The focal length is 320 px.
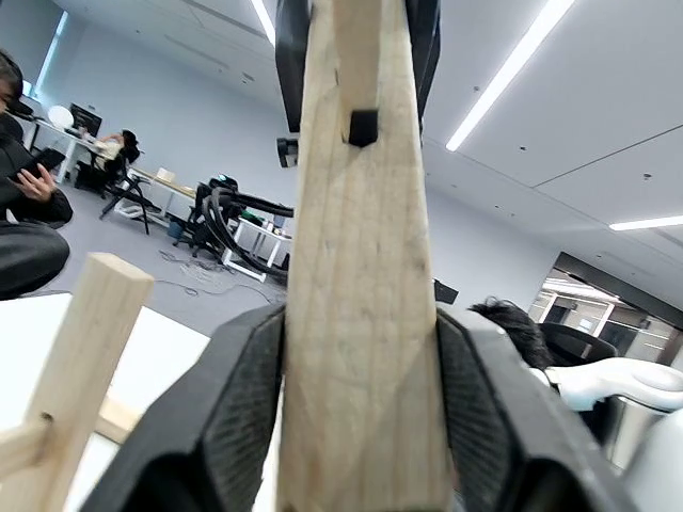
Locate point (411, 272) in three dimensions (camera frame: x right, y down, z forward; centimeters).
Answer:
(1.7, -0.2, 9.0)

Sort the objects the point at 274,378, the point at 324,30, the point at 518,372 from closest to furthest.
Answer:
the point at 518,372 < the point at 274,378 < the point at 324,30

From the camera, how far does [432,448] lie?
7.7 cm

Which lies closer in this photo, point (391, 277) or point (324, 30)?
point (391, 277)

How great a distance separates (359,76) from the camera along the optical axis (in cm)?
9.3

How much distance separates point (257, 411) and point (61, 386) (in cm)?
14.3

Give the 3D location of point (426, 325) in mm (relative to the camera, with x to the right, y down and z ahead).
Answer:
(20, 12, 86)

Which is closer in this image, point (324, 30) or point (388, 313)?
point (388, 313)

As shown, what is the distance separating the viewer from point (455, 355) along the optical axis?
75 millimetres

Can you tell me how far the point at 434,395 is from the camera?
80mm

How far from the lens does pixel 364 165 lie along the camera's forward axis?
3.97 inches

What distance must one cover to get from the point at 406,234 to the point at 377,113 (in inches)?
1.54

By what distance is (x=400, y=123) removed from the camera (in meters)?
0.106

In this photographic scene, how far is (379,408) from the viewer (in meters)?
0.078

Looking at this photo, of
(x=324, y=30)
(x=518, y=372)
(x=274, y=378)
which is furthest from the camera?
(x=324, y=30)

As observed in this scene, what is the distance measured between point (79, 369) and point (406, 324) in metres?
0.162

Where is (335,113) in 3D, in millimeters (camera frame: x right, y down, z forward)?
(-5, -55, 107)

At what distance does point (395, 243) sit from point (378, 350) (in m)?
0.031

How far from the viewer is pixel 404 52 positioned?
0.114m

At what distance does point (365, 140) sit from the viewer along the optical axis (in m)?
0.102

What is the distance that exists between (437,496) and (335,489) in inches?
0.93

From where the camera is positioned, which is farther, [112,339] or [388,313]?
[112,339]

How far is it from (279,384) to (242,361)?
24 mm
